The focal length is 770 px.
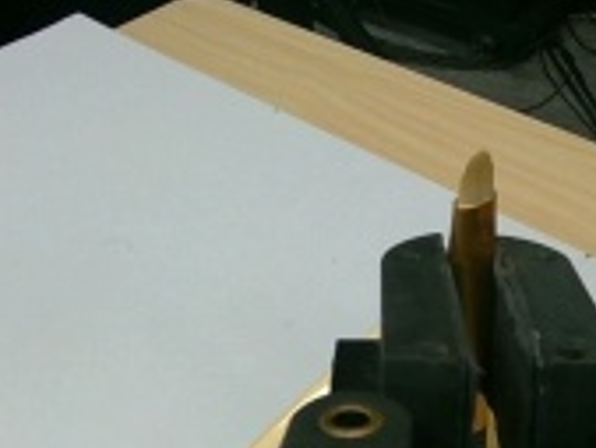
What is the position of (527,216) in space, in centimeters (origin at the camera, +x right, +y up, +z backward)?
(11.7, 0.4, -38.0)

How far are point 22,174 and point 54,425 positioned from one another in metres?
0.17

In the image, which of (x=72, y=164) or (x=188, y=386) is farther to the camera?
(x=72, y=164)

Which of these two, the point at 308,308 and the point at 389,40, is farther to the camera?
the point at 389,40

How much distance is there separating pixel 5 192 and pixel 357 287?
19.9cm

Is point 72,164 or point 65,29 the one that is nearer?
point 72,164

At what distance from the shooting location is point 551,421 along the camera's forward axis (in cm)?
7.4

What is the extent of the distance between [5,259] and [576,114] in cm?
133.5

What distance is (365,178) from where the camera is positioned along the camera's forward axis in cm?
39.0

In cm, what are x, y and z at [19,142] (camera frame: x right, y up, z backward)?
(-15.2, 4.5, -45.2)

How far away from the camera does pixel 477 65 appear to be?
65.60 inches

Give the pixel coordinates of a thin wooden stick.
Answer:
(470, 245)

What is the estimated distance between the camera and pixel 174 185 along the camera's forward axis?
0.41 metres

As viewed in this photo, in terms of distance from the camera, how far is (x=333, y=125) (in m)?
0.46

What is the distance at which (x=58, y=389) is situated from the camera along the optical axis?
12.33 inches

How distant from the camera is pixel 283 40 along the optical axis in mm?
550

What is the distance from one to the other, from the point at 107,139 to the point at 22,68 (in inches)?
4.29

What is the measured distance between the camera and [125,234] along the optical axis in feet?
1.25
